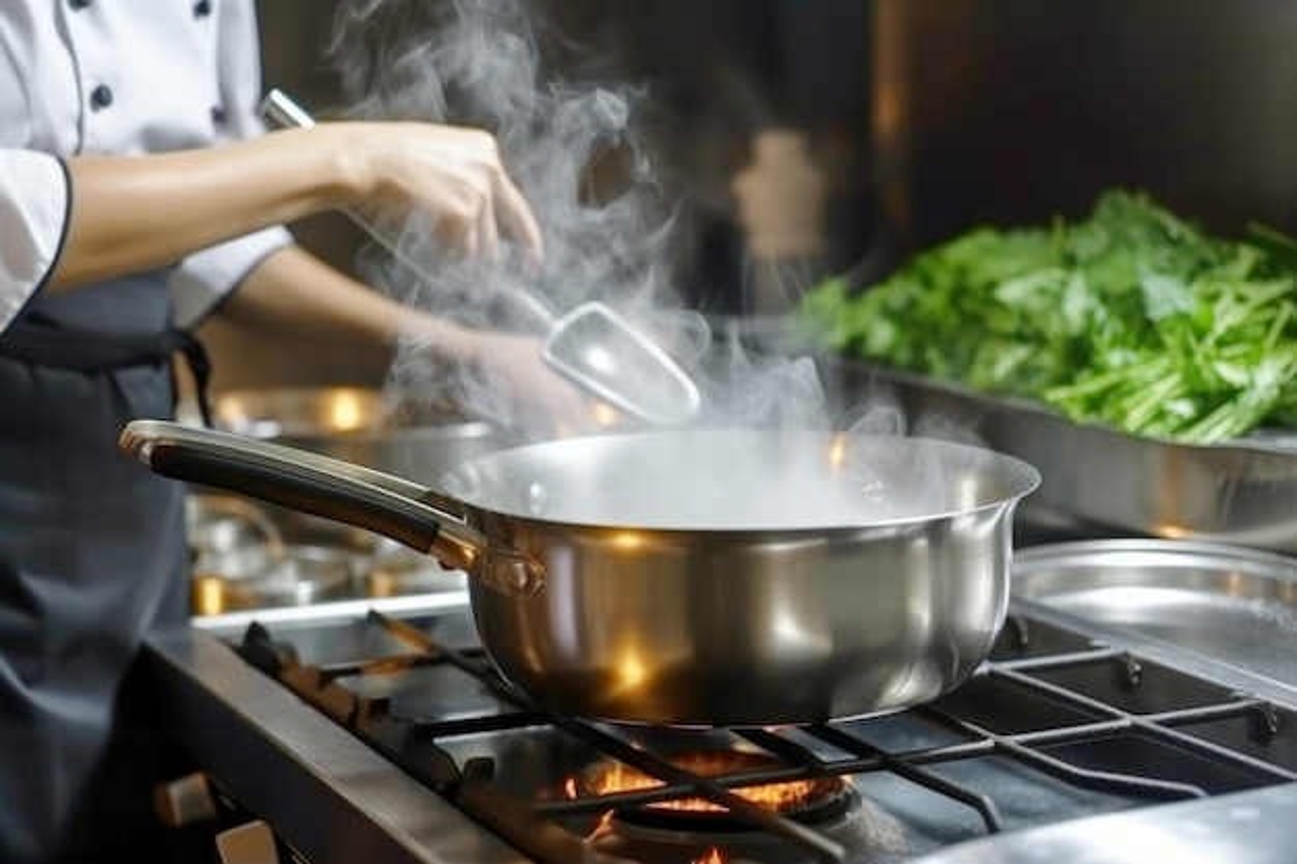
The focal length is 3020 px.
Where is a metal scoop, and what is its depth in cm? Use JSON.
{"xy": [568, 334], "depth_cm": 154.9}
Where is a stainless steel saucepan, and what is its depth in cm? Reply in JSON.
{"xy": [686, 558], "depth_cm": 115.0}
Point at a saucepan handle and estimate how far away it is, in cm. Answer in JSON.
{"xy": [330, 496], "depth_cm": 120.6}
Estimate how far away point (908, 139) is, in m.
2.061
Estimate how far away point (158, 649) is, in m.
1.460
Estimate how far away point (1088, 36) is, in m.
1.814
